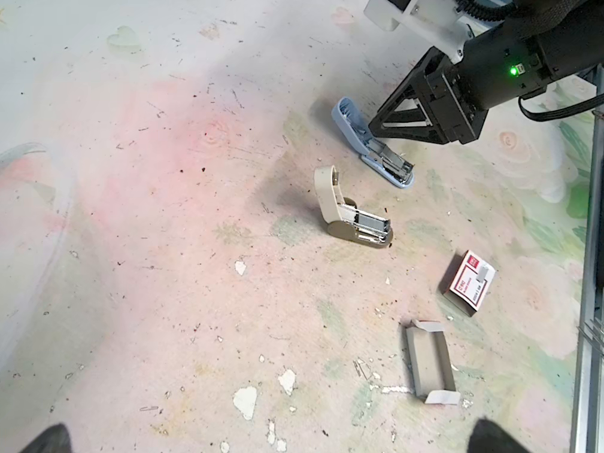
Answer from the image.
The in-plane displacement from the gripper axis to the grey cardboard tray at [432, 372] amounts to 14.0 centimetres right and 17.7 centimetres down.
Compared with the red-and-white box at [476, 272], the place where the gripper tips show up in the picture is lower.
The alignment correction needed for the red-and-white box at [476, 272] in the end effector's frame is 20.2 centimetres right and 13.6 centimetres down.
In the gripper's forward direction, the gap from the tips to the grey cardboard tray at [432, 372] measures 17.8 centimetres.
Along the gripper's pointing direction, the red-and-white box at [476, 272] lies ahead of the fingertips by 25.1 centimetres.
